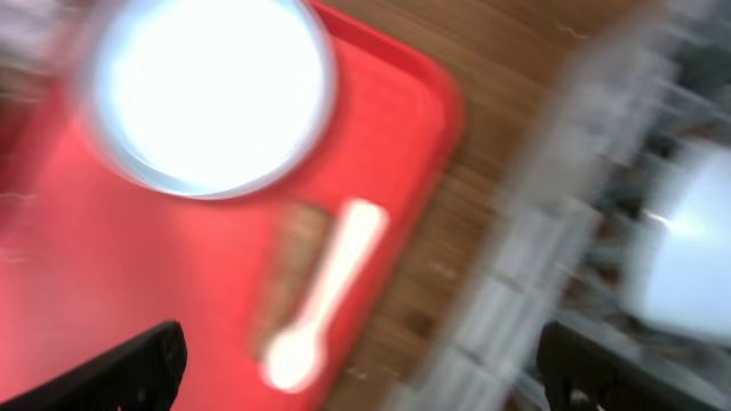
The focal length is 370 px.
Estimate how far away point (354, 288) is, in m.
0.287
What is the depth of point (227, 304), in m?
0.290
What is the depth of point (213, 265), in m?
0.293
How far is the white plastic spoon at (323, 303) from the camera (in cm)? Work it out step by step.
Physical span ≈ 15.8 cm
Edge pixels: (278, 388), (377, 205)
Span in the image = √((377 − 278)² + (388 − 205)²) = 208 px
Distance = focal length × physical span ÷ span in the image = 370 × 15.8 ÷ 208 = 28.1 cm
